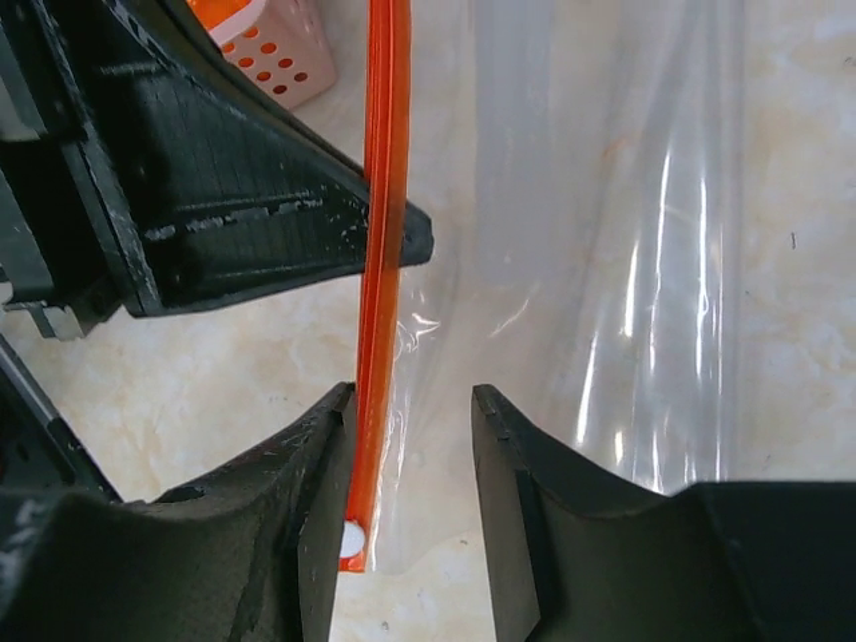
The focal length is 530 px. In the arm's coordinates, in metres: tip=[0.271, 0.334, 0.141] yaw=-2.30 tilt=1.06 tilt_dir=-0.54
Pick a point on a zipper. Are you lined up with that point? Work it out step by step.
Zipper: pixel (384, 161)
Spot straight below the gripper: (498, 401)
Gap right in the image ≈ -0.003 m
Gap up in the image ≈ 0.064 m
Image right, in the arm's axes = (cos(yaw), sin(yaw)) = (cos(-2.30), sin(-2.30)) = (-0.666, -0.746)
Image up, in the arm's axes = (-sin(yaw), cos(yaw)) = (0.746, -0.666)
Move = gap right · image right + gap up · image up = -0.003 · (-0.666, -0.746) + 0.064 · (0.746, -0.666) = (0.050, -0.040) m
Goal = tip + move = (0.271, 0.334) + (0.050, -0.040) = (0.321, 0.294) m
Distance to move = √(0.050² + (-0.040)²) = 0.064 m
Lined up (within 0.02 m)? 0.064 ≥ 0.02, so no
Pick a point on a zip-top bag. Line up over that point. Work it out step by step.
Zip-top bag: pixel (602, 268)
Spot straight below the gripper: (498, 401)
Gap right in the image ≈ 0.054 m
Gap up in the image ≈ 0.064 m
Image right, in the arm's axes = (cos(yaw), sin(yaw)) = (cos(-2.30), sin(-2.30)) = (-0.666, -0.746)
Image up, in the arm's axes = (-sin(yaw), cos(yaw)) = (0.746, -0.666)
Move = gap right · image right + gap up · image up = 0.054 · (-0.666, -0.746) + 0.064 · (0.746, -0.666) = (0.012, -0.083) m
Goal = tip + move = (0.271, 0.334) + (0.012, -0.083) = (0.283, 0.251) m
Distance to move = √(0.012² + (-0.083)²) = 0.084 m
Lined up already (within 0.02 m)? 0.084 ≥ 0.02, so no
